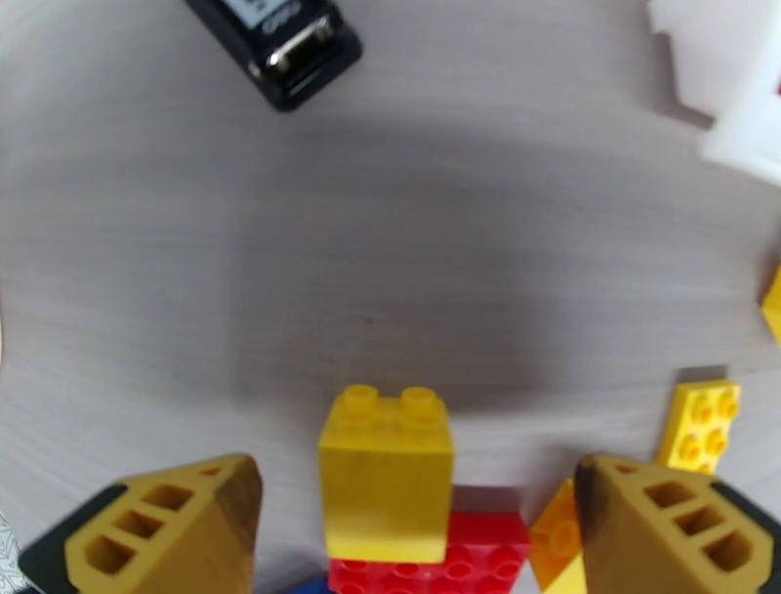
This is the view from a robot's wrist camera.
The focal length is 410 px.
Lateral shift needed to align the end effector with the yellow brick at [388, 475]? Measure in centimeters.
0.8 to the left
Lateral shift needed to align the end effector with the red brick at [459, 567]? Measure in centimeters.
1.3 to the right
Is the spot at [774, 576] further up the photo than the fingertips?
no
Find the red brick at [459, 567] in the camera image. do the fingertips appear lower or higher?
higher
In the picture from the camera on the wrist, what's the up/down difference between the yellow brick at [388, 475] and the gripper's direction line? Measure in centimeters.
0.7 up
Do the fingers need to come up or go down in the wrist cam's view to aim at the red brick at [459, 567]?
down
